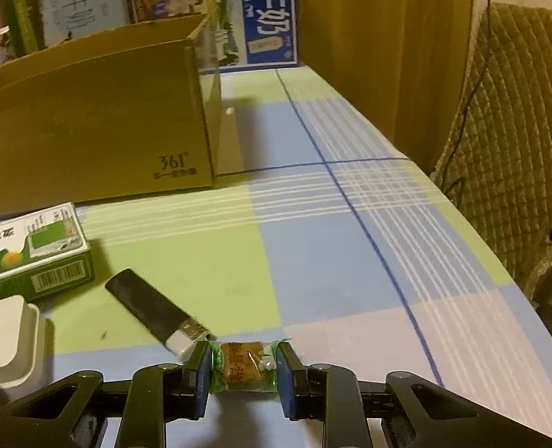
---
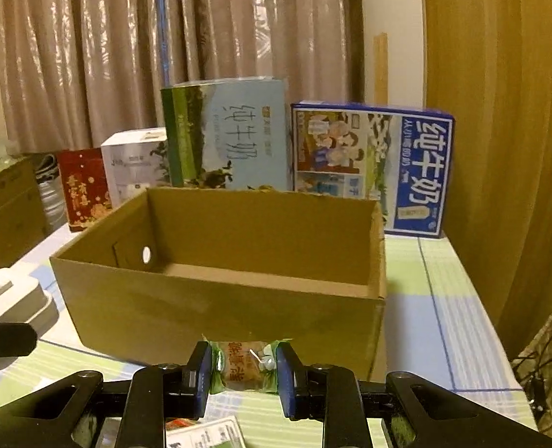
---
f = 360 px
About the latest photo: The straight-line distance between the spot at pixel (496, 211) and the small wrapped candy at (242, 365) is 77cm.
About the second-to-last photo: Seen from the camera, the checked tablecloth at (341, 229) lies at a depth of 26cm.
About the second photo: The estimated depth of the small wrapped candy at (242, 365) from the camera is 12cm.
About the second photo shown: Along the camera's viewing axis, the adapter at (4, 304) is 15cm out.
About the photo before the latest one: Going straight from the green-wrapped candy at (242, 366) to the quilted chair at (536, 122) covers 70cm.
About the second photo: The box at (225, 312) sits 30cm from the camera.
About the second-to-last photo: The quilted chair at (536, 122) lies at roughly 54cm from the camera.
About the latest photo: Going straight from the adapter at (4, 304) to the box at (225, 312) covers 18cm.
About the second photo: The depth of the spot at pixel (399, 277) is 52cm.
